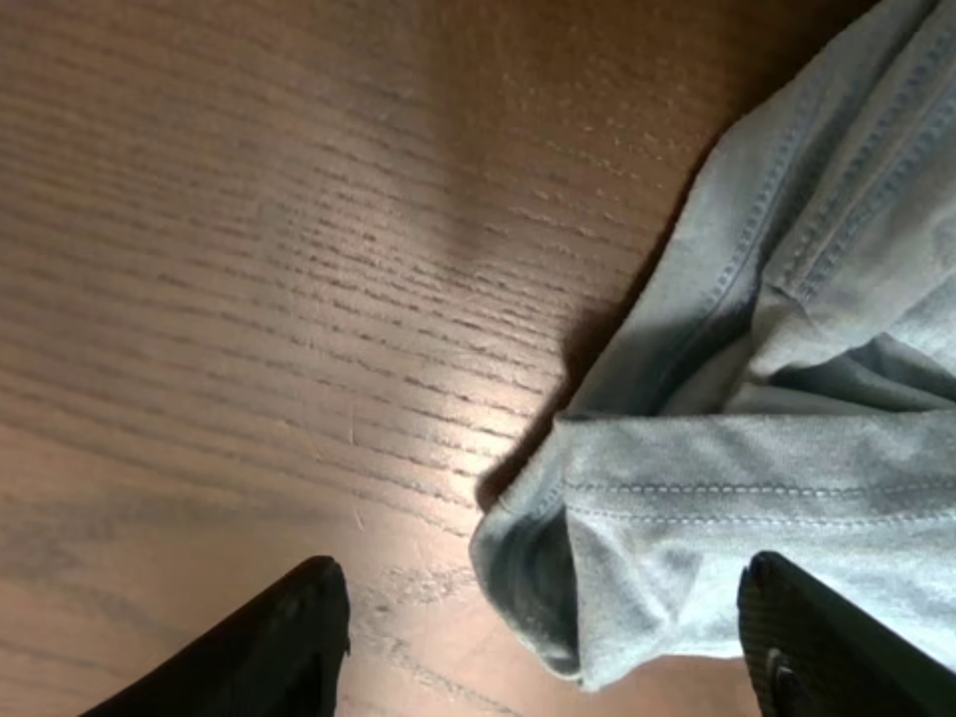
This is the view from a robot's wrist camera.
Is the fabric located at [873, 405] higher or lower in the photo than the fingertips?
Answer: higher
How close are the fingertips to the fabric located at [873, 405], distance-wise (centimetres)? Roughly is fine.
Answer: 9cm
